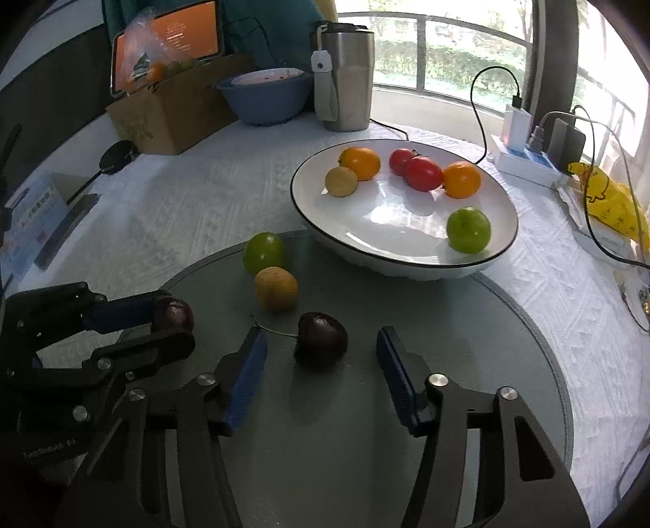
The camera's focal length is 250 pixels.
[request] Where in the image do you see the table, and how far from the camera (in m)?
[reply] [203, 195], 0.239 metres
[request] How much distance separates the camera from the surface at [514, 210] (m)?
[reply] 0.144 metres.
